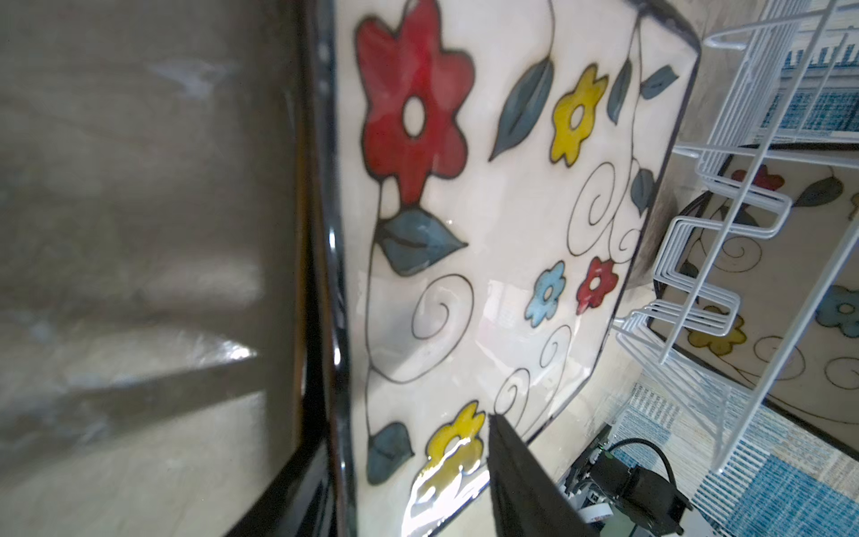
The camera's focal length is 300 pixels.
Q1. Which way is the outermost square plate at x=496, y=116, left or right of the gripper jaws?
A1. right

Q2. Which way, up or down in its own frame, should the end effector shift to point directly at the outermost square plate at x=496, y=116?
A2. up

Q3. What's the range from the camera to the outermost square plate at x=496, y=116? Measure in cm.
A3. 8.5

